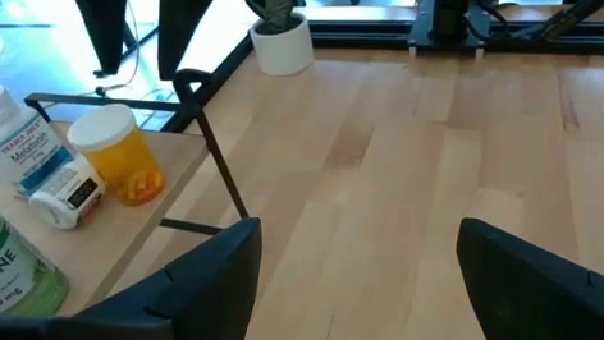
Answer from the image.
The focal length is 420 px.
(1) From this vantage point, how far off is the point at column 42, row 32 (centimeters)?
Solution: about 276.6 centimeters
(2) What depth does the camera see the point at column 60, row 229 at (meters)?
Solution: about 0.316 meters
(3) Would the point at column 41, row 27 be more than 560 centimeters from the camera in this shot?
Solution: no
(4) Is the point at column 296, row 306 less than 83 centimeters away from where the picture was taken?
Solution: yes
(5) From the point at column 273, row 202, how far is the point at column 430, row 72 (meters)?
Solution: about 0.345 meters
